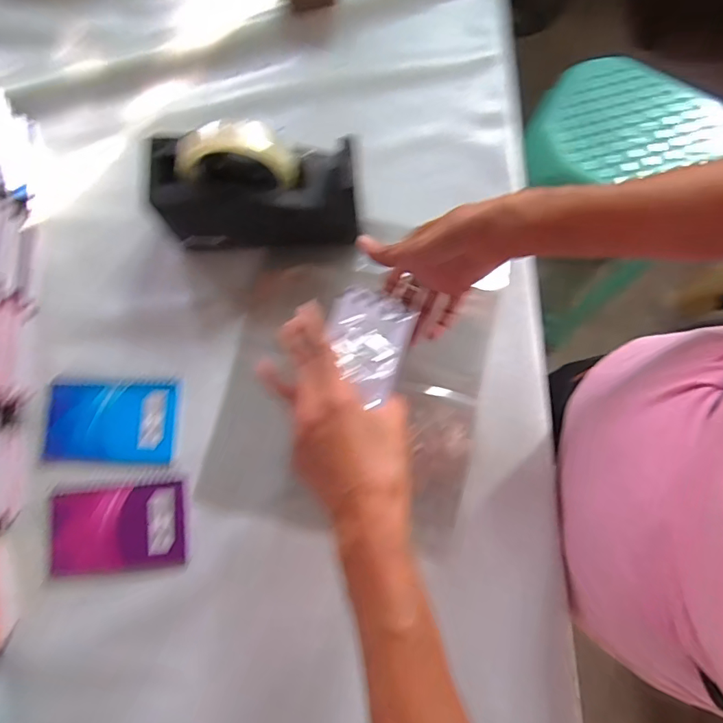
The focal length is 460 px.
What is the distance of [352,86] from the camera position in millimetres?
541

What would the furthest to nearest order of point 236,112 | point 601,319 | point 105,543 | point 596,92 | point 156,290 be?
point 601,319, point 596,92, point 236,112, point 156,290, point 105,543

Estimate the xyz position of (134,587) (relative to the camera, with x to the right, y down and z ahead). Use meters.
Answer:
(-0.212, 0.211, 0.427)

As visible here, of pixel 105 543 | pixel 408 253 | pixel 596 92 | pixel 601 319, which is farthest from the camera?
pixel 601 319

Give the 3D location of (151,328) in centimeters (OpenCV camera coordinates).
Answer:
(-22.1, -3.4, 48.0)

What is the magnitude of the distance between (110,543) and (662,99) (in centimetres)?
109.7

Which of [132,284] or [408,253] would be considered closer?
[408,253]

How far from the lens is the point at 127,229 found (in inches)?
19.63

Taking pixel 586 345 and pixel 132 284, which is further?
pixel 586 345

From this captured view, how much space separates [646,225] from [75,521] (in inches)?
21.65

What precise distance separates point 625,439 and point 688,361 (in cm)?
7.7

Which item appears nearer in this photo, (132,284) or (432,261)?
(432,261)

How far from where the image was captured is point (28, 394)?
0.46 m

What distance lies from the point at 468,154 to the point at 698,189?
0.27 m

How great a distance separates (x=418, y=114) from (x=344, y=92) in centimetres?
9.1

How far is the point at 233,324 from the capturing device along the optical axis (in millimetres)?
475

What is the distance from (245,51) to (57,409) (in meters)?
0.46

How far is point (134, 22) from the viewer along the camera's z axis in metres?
0.57

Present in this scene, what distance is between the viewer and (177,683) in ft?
1.37

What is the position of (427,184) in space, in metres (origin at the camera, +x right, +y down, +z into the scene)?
(0.075, -0.201, 0.521)

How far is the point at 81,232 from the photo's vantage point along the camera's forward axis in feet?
1.65

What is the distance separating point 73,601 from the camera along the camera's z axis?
0.42 metres

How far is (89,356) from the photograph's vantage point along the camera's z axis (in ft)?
1.55
